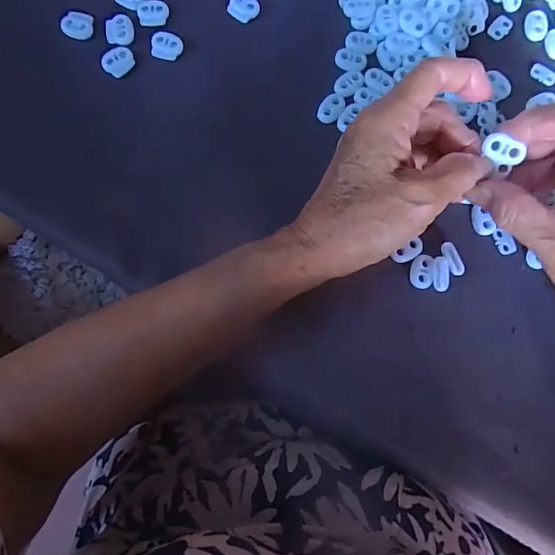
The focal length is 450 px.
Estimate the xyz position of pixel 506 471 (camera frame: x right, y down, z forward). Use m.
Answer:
(0.142, 0.120, 0.282)

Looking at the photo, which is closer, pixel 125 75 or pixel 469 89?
pixel 469 89

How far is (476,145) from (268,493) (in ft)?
0.774

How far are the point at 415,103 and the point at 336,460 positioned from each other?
0.708 ft

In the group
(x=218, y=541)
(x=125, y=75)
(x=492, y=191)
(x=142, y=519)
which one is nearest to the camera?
(x=218, y=541)

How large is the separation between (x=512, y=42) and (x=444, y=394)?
259 mm

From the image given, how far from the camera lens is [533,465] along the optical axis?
28.4 centimetres

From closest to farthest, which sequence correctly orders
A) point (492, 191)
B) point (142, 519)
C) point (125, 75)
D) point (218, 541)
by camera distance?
point (218, 541) → point (492, 191) → point (142, 519) → point (125, 75)

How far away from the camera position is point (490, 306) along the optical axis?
0.294 metres

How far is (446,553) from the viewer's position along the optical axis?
26.7 centimetres

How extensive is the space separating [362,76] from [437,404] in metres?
0.227

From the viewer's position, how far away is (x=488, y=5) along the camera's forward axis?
32.2cm

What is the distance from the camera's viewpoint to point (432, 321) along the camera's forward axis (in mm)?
293

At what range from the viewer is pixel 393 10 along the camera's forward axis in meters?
0.313

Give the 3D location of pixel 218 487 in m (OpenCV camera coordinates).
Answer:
(-0.037, 0.128, 0.276)

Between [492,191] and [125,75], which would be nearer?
[492,191]

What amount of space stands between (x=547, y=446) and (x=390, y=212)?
189 millimetres

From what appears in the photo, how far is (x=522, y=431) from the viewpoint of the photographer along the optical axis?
28.7 cm

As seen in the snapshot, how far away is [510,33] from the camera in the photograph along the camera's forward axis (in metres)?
0.327

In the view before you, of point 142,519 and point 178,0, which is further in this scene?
point 178,0

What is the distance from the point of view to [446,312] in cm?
29.3

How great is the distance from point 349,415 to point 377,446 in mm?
26

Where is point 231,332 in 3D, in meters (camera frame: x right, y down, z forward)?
(-0.026, 0.030, 0.248)
